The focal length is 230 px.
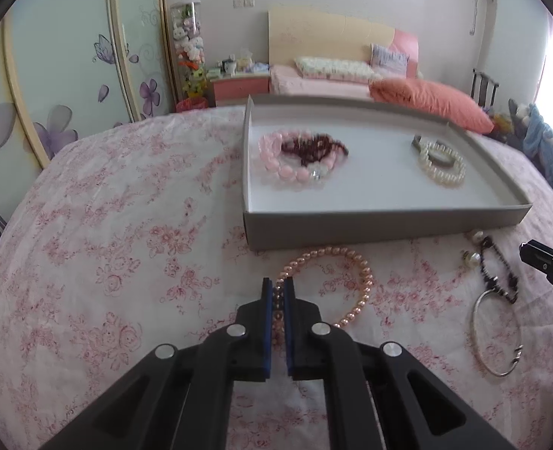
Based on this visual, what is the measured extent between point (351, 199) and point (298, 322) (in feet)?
0.418

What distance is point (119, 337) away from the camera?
4.10 inches

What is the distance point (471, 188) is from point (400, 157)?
10.4 centimetres

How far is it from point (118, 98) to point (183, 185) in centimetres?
130.5

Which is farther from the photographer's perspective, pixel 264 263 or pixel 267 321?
pixel 264 263

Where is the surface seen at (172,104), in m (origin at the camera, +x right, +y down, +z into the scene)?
(-0.950, -1.102, 1.752)

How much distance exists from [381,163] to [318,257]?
138 mm

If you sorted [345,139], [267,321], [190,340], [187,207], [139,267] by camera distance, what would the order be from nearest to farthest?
[267,321]
[190,340]
[139,267]
[187,207]
[345,139]

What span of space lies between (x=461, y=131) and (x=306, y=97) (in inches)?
10.04

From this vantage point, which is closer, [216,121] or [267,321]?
[267,321]

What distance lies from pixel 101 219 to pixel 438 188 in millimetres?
334

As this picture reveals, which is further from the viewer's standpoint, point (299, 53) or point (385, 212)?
point (299, 53)

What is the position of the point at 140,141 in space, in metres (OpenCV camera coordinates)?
(-0.182, -0.112, 0.258)

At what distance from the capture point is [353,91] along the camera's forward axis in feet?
4.236

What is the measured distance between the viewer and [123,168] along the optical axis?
219 millimetres

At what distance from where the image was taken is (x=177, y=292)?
12.8 centimetres

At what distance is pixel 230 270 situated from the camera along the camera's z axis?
14.0 cm

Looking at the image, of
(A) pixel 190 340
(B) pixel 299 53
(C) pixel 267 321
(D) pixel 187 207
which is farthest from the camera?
(B) pixel 299 53

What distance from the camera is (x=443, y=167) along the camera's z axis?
224 millimetres

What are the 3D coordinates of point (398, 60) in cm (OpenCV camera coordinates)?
(112.6, -153.4, 151.0)

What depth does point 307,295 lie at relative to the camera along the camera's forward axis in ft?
0.427

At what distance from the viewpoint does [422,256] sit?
0.146 meters

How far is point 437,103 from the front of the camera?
85.9 cm
